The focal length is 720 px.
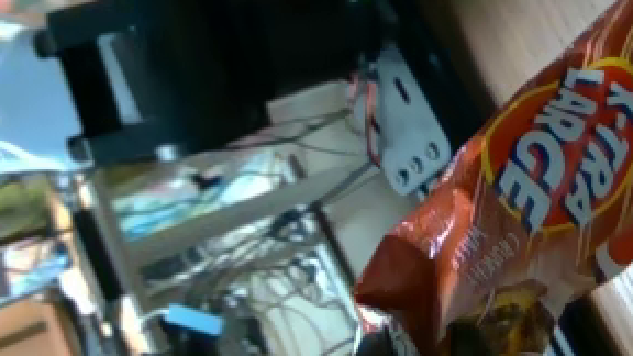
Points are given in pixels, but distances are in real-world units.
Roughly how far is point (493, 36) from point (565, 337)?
14.8 centimetres

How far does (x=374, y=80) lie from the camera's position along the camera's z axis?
1.283 feet

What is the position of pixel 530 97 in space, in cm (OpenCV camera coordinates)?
(3.1, -1.2, 10.1)

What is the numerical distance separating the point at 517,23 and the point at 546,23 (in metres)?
0.018

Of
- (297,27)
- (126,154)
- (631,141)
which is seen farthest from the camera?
(297,27)

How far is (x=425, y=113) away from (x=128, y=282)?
1.153 meters

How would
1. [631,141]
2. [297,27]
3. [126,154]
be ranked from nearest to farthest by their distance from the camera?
[631,141], [126,154], [297,27]

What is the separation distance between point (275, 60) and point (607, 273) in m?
0.260

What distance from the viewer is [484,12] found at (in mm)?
328

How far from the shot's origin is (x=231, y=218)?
1.570 metres

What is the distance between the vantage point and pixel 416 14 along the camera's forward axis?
0.372 meters

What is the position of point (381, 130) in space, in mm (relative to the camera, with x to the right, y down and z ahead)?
(38, -27, 403)

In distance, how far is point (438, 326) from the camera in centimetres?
8.9

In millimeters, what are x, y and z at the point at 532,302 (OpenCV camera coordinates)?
(30, 17, 97)

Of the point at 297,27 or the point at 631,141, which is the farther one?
the point at 297,27

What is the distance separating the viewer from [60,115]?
0.323 metres

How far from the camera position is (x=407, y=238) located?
0.095 m

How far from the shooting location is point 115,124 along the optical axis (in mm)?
324

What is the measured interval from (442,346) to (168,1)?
0.251 meters

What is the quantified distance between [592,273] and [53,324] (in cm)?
422.2

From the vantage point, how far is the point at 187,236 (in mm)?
1516
